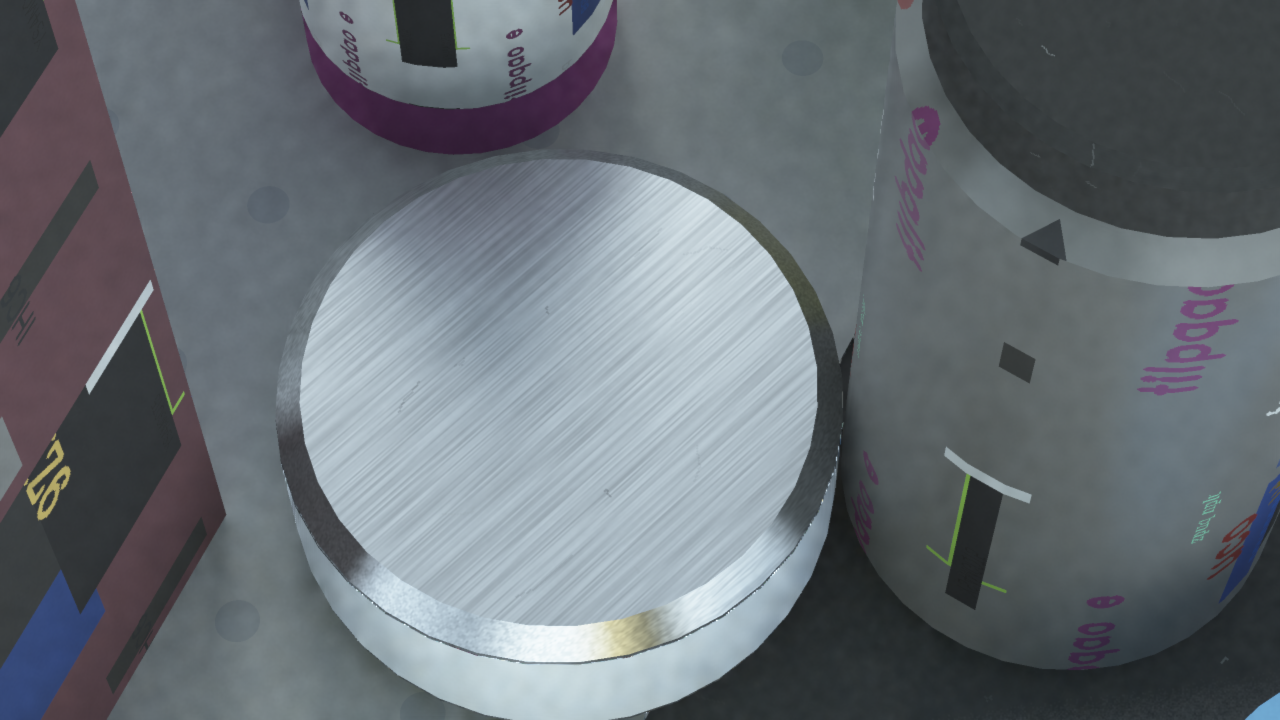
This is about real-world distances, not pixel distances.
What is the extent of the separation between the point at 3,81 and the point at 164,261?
167 millimetres

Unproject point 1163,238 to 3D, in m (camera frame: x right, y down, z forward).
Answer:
(0.061, -0.014, 0.384)

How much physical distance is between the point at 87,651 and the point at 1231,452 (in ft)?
0.551

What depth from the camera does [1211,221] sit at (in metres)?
0.377

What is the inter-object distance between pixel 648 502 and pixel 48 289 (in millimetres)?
107

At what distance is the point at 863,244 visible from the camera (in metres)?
0.537

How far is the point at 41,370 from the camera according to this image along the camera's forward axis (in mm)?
417

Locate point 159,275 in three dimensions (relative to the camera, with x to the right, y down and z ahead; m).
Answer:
(-0.078, -0.014, 0.535)

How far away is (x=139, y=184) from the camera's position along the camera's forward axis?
543 millimetres

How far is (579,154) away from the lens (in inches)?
19.96

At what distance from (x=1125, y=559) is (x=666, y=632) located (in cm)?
6.7

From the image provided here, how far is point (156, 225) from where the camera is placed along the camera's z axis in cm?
53.9

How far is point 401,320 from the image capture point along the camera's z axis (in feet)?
1.615

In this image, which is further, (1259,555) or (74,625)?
(1259,555)

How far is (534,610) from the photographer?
47.2 centimetres

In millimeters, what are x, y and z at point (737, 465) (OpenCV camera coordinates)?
(14, 15, 482)

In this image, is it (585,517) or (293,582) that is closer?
(585,517)

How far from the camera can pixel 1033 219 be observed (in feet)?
1.271

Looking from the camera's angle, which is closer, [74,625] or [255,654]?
[74,625]

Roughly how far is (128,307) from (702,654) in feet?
0.342

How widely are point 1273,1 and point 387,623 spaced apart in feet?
0.556
